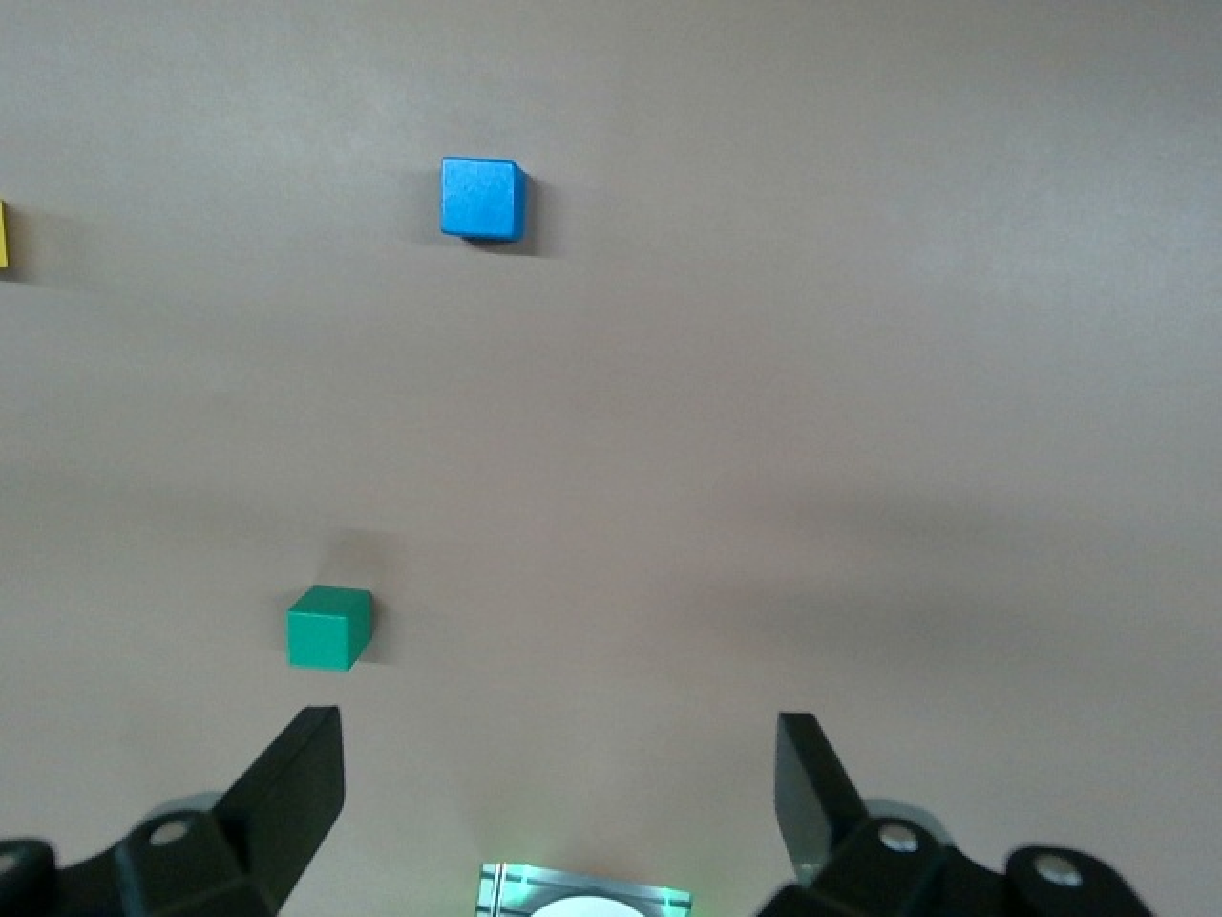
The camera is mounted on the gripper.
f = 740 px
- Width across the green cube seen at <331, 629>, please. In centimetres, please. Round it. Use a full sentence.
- The real width of the green cube seen at <331, 629> is roughly 7 cm.
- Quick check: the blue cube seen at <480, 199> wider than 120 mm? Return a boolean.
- False
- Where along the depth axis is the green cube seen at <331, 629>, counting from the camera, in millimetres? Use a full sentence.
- In camera coordinates, the green cube seen at <331, 629> has a depth of 575 mm.
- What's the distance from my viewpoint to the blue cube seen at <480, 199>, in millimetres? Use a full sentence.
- The distance from the camera to the blue cube seen at <480, 199> is 490 mm.
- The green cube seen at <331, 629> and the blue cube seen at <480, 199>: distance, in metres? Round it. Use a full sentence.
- Measured point to point, the green cube seen at <331, 629> and the blue cube seen at <480, 199> are 0.34 m apart.
